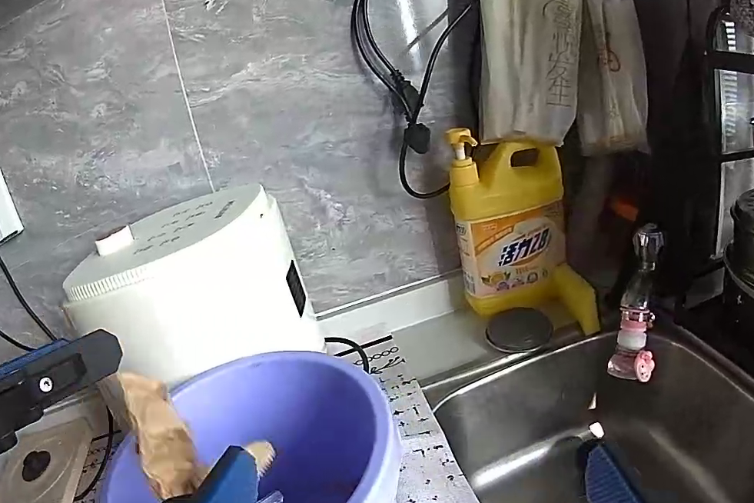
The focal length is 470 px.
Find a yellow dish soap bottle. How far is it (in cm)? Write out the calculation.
Location: (506, 208)
Edges: (503, 140), (512, 308)
Span in pixels = √((512 − 503)² + (308 − 140)²) = 168 px
Physical span ≈ 20.9 cm
Depth = focal length × physical span ÷ span in pixels = 470 × 20.9 ÷ 168 = 58.5 cm
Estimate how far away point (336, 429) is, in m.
0.330
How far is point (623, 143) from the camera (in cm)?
52.3
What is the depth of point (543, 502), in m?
0.538
